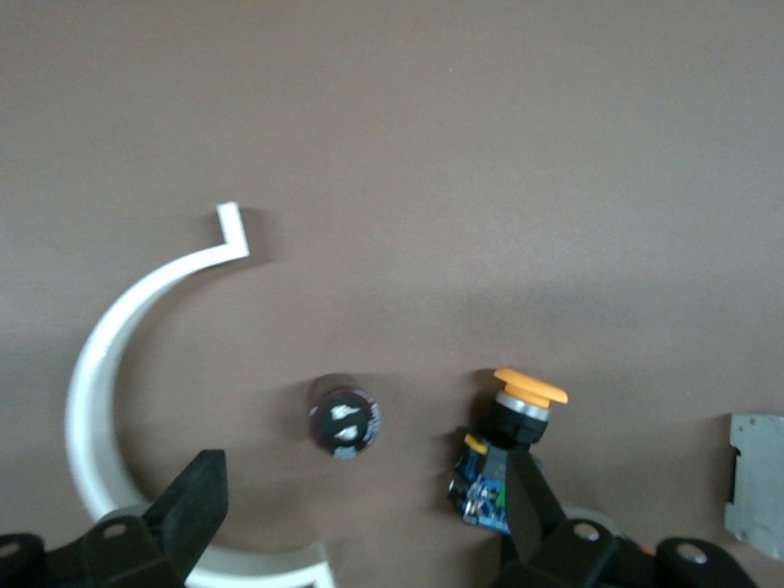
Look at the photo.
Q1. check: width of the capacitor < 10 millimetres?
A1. no

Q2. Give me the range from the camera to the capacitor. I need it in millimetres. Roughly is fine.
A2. about 198 millimetres

